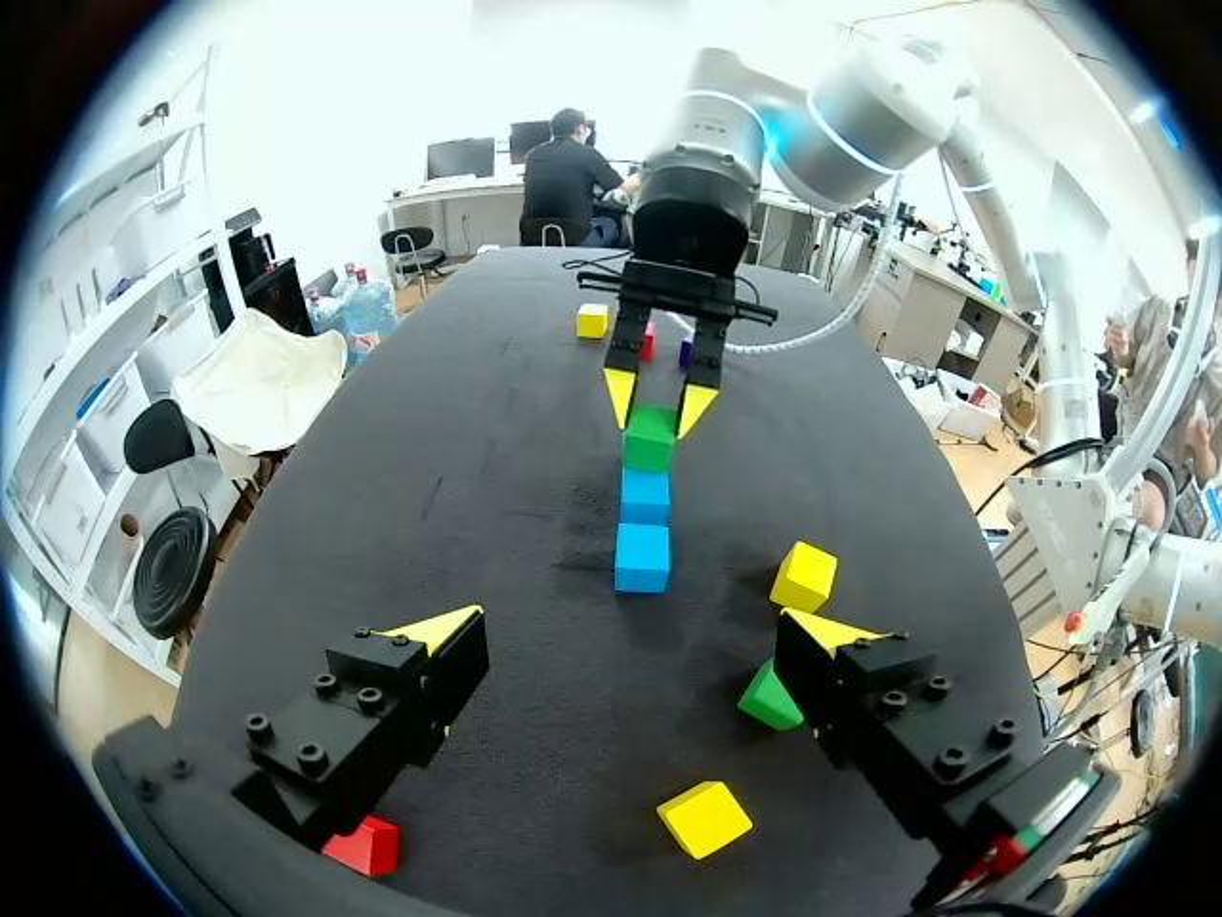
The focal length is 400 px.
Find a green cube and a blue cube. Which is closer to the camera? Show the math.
Green cube: pixel (652, 425), depth ≈ 25.1 cm
Blue cube: pixel (642, 545), depth ≈ 22.6 cm
Compare the depths: 22.6 < 25.1
Answer: blue cube
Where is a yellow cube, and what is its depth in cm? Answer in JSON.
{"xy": [808, 572], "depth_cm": 21.8}
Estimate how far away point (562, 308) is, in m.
0.50
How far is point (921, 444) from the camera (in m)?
0.36
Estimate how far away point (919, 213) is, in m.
1.48
